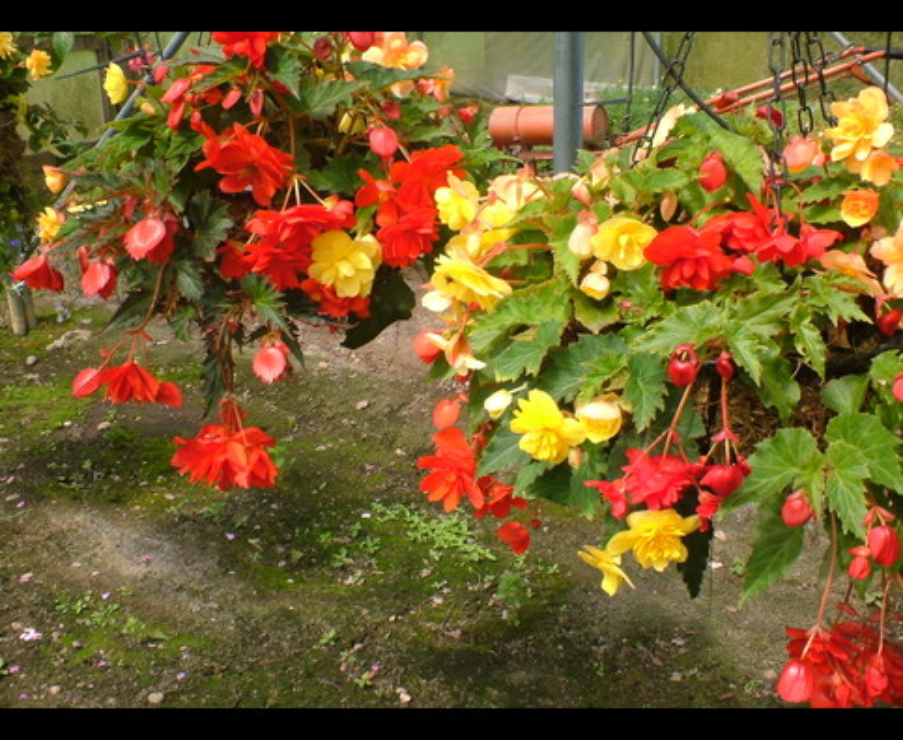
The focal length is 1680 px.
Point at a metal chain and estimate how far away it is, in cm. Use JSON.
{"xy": [776, 124], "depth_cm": 153.7}
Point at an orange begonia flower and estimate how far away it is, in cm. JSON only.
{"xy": [245, 163], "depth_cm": 164.6}
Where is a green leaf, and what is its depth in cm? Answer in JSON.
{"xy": [847, 486], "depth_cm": 135.0}
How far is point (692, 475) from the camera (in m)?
1.39
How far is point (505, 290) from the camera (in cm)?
152.7
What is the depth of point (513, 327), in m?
1.54
